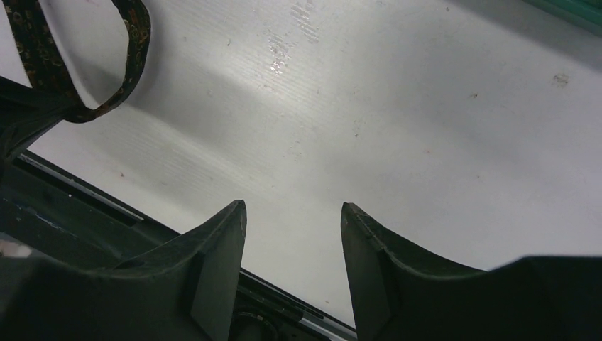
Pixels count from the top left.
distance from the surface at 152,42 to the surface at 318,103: 0.148 m
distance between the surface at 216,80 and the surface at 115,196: 0.198 m
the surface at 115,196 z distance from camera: 0.351 m
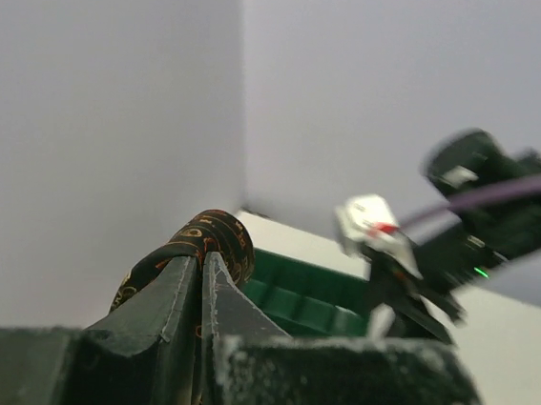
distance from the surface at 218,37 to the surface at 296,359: 0.761 m
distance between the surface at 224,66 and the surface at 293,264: 0.389 m
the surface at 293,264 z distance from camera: 0.760 m
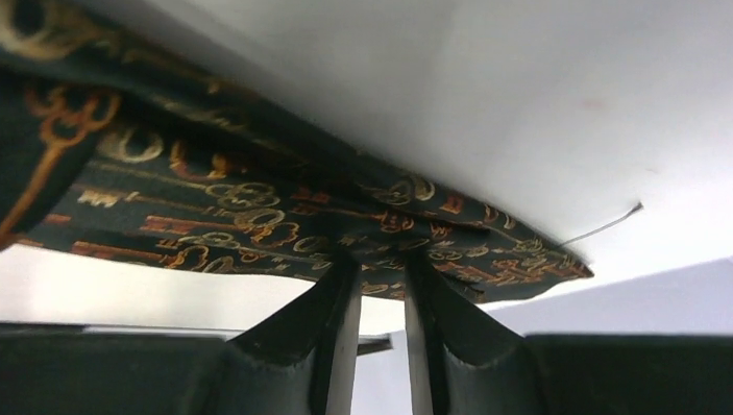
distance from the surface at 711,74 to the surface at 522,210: 0.064 m
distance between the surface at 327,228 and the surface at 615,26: 0.074 m
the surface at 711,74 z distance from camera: 0.076 m
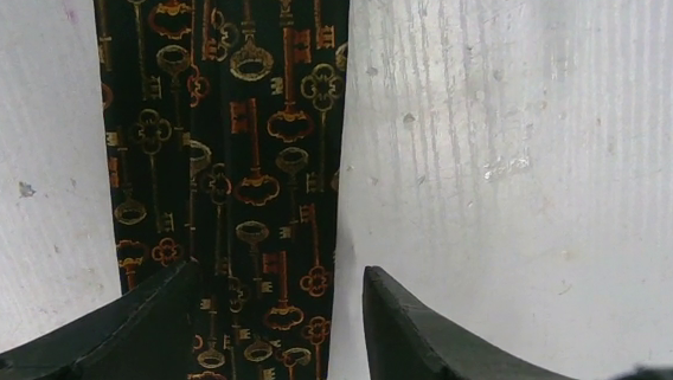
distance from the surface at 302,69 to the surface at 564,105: 0.078 m
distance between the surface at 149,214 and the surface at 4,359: 0.076 m
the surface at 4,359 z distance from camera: 0.073 m
